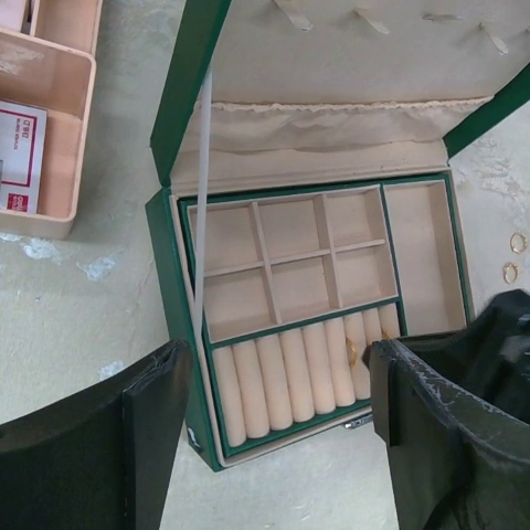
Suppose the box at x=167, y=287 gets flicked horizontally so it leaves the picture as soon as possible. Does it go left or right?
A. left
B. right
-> A.
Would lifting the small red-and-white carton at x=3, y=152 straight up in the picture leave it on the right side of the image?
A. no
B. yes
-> A.
